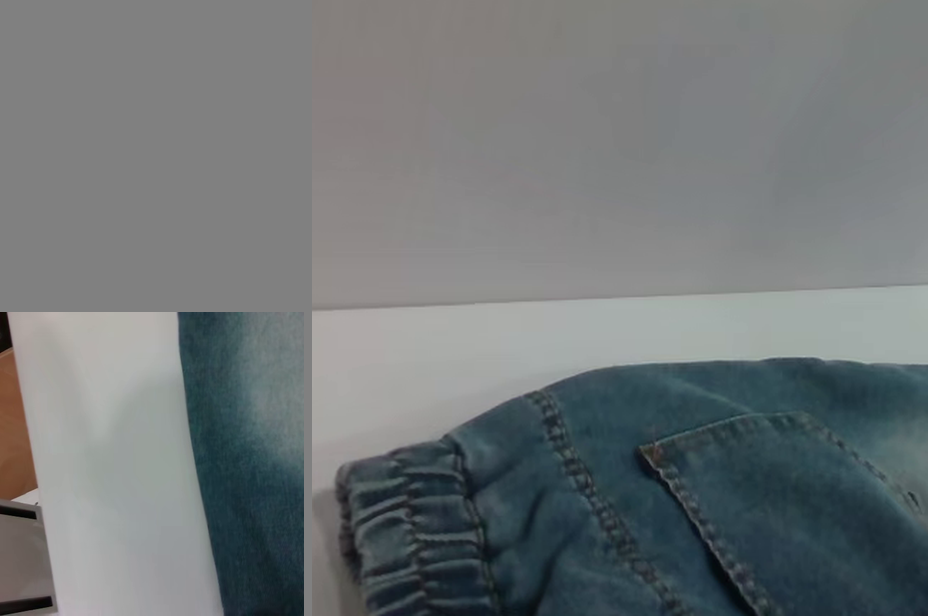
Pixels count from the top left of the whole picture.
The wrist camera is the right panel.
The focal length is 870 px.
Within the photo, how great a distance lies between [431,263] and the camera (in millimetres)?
465

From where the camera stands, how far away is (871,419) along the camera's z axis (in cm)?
51.9

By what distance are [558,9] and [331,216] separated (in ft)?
0.480

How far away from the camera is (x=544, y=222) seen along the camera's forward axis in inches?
18.67

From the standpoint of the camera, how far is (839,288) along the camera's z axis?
2.136ft

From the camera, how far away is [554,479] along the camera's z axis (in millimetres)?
392

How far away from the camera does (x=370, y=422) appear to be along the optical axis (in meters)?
0.403

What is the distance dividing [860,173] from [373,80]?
30.5cm

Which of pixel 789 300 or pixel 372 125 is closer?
pixel 372 125

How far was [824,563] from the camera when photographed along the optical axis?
0.417 meters

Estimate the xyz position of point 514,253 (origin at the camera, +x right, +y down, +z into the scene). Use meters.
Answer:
(-0.059, -0.030, 0.484)

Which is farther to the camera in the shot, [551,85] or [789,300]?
[789,300]

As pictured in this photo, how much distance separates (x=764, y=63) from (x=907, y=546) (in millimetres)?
256

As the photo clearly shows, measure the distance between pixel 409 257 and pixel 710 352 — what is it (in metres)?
0.187

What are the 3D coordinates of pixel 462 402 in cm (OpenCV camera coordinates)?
(-7.7, 4.7, 43.2)

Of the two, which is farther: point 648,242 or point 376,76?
point 648,242

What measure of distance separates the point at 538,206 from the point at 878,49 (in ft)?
0.642

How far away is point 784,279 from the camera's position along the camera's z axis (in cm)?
61.1

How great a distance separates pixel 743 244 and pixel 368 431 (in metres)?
0.267

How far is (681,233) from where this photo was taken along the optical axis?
525mm

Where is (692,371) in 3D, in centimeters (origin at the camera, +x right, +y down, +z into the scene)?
(4.1, 3.7, 49.0)
